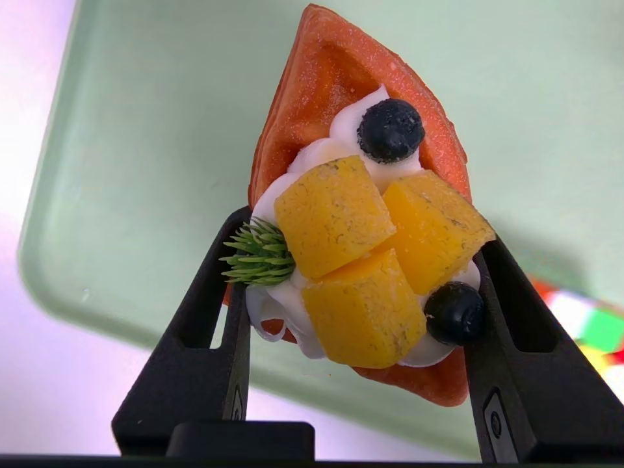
Quick one: depth of the orange-brown waffle wedge at x=310, y=84? Tell me briefly.
Answer: Maybe 10.8 cm.
Tell me the distance from the camera to the point at x=590, y=33. Tell me briefly.
Answer: 21.5 cm, roughly.
So how far away from us is the point at x=108, y=446 in this picture? Tell me briefly.
Answer: Approximately 26.0 cm.
Measure how far the orange-brown waffle wedge at x=310, y=84 and the point at x=610, y=334 are from each other. Tell me briefly.
Answer: About 16.7 cm apart.
